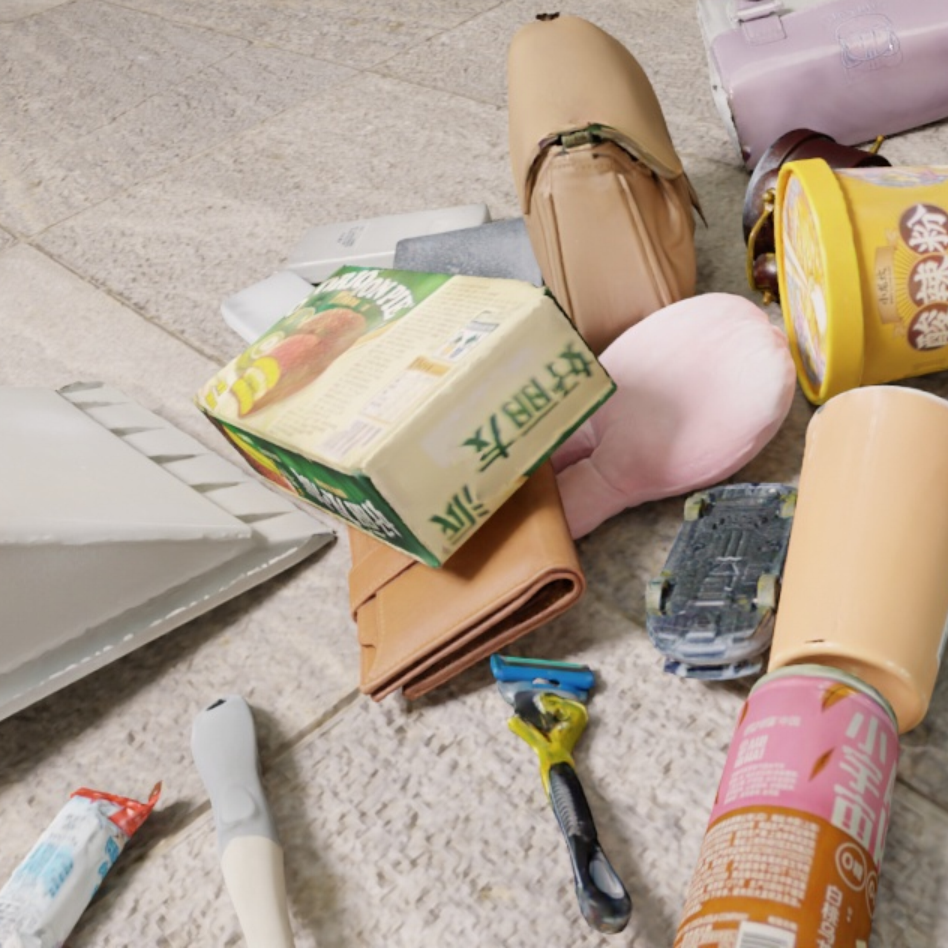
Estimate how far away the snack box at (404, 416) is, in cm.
65.4
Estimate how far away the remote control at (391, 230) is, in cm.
91.9
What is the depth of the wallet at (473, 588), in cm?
61.2
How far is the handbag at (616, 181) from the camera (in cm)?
77.8
